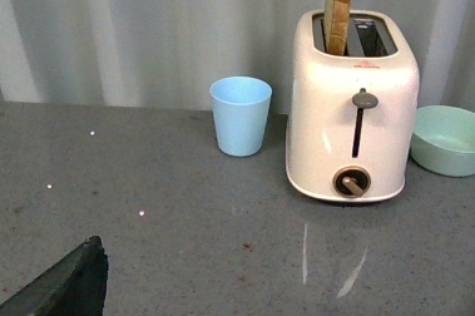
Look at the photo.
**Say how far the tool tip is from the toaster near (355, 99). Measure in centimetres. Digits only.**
38.6

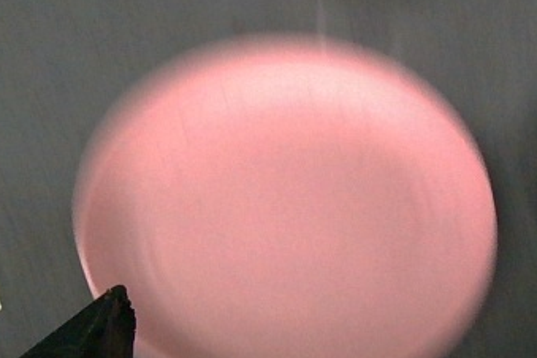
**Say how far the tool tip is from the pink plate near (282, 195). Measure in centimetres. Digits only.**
29.0

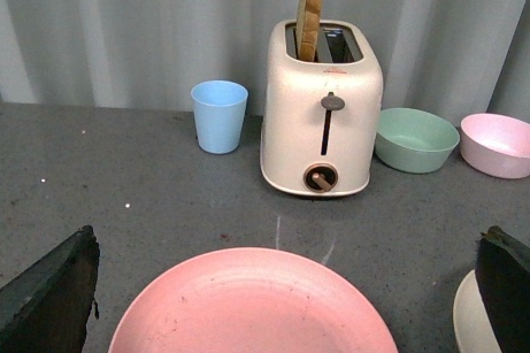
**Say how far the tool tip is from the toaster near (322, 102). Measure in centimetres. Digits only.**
38.7

